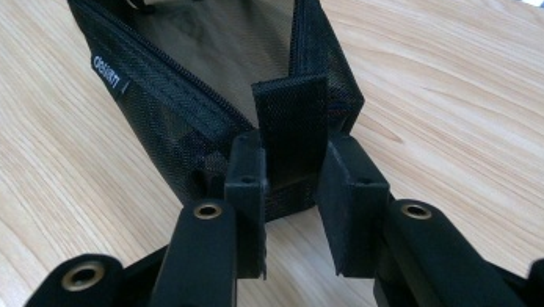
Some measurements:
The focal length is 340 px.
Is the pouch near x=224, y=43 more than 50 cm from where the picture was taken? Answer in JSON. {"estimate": false}
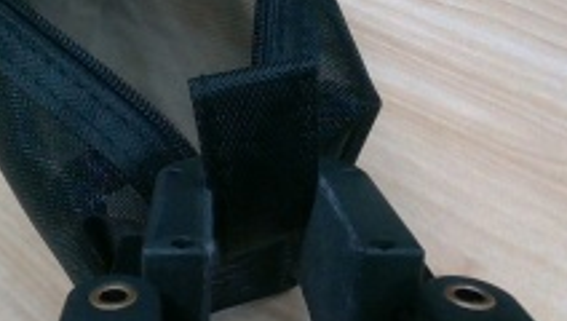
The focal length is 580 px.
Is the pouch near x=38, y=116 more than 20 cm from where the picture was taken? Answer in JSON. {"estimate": false}
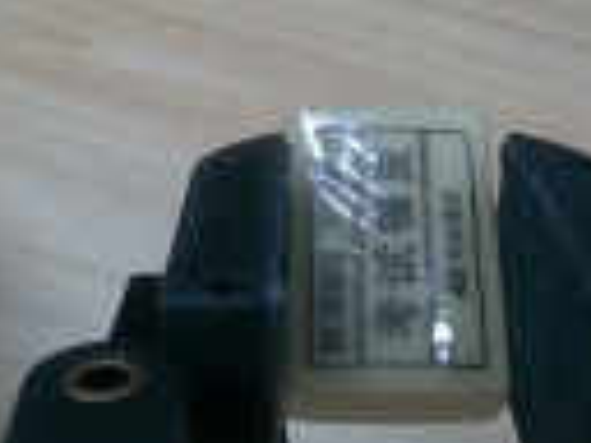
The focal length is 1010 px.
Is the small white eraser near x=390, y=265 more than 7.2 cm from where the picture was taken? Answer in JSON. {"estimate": true}
